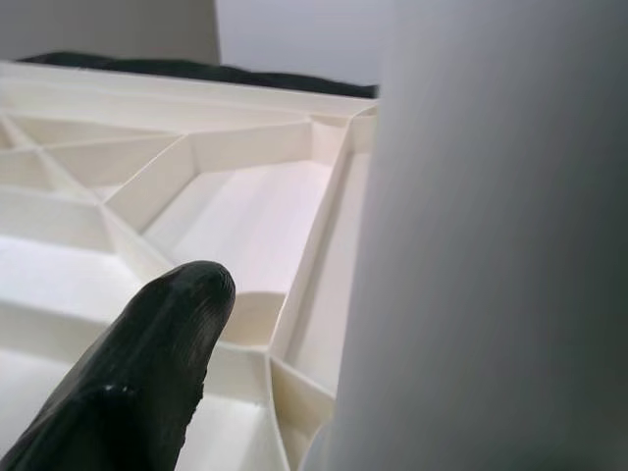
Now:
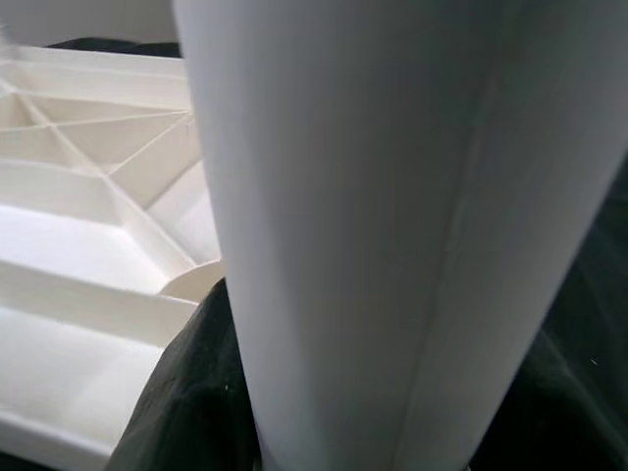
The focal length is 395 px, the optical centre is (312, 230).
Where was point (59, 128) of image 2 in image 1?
[45, 150]
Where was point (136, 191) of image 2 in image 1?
[130, 217]
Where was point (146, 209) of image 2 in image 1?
[141, 234]
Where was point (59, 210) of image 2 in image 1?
[49, 238]
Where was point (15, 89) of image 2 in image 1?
out of view
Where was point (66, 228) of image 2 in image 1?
[58, 256]
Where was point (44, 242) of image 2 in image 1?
[37, 273]
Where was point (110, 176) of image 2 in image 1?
[105, 202]
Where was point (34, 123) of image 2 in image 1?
[16, 145]
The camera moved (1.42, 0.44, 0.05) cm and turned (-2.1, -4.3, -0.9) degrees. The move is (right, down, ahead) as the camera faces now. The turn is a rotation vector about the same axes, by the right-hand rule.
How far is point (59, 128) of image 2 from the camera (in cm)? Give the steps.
In image 1: (45, 150)
Lens distortion: small
With the camera's turn undone = (45, 150) rotated by (2.1, 4.3, 0.9) degrees = (86, 135)
Shift in x = 86 - 59 = 27 px
Pixels from centre = 86 - 312 = -226 px
Depth = (focal length * move right - pixels from centre * move ahead) / shift = (395 * 1.42 - (-226) * 0.05) / 27 = (560.9 - (-11.3)) / 27 = 572.2 / 27 = 21.2 cm
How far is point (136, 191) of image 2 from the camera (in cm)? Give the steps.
In image 1: (130, 217)
Lens distortion: small
With the camera's turn undone = (130, 217) rotated by (2.1, 4.3, 0.9) degrees = (165, 201)
Shift in x = 165 - 136 = 29 px
Pixels from centre = 165 - 312 = -147 px
Depth = (focal length * move right - pixels from centre * move ahead) / shift = (395 * 1.42 - (-147) * 0.05) / 29 = (560.9 - (-7.35)) / 29 = 568.25 / 29 = 19.6 cm
